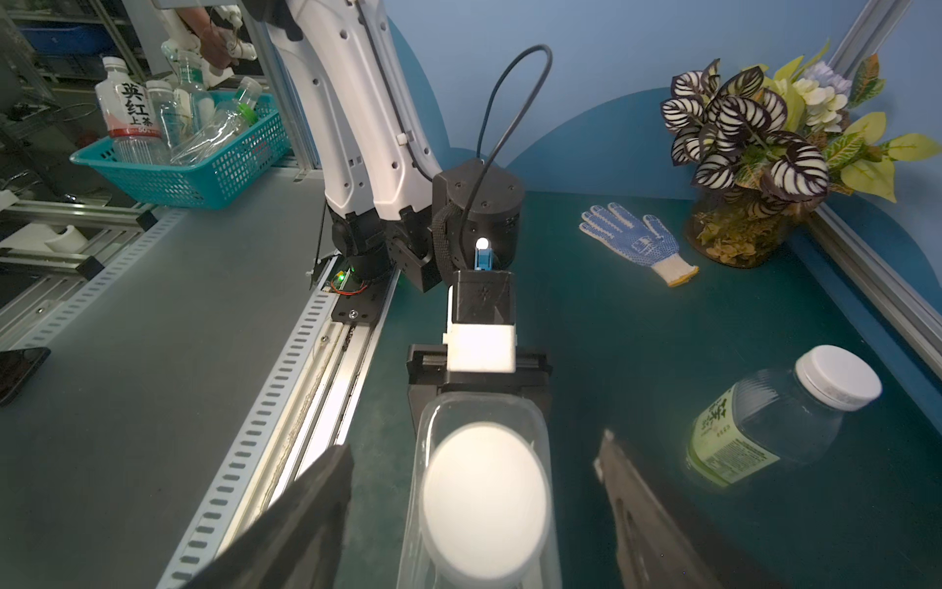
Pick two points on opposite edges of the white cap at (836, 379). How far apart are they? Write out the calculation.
Physical span ≈ 4.1 cm
Edge pixels: (820, 400), (855, 356)
Apparent span = √((855 − 820)² + (400 − 356)²) = 56 px
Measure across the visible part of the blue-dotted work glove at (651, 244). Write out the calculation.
Physical span ≈ 23.0 cm
Edge pixels: (592, 207), (696, 272)
Apparent span = √((696 − 592)² + (272 − 207)²) = 123 px
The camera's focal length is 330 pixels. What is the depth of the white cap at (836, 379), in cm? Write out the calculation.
Depth = focal length × physical span ÷ apparent span = 330 × 4.1 ÷ 56 = 24.2 cm
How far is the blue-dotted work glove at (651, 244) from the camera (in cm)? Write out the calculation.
Depth = focal length × physical span ÷ apparent span = 330 × 23.0 ÷ 123 = 61.7 cm
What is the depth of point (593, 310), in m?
0.53
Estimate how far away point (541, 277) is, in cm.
58.1
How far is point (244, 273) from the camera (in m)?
0.58
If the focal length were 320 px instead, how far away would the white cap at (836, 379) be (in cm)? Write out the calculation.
Depth = focal length × physical span ÷ apparent span = 320 × 4.1 ÷ 56 = 23.4 cm
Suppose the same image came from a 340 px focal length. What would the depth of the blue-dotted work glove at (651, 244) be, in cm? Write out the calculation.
Depth = focal length × physical span ÷ apparent span = 340 × 23.0 ÷ 123 = 63.6 cm
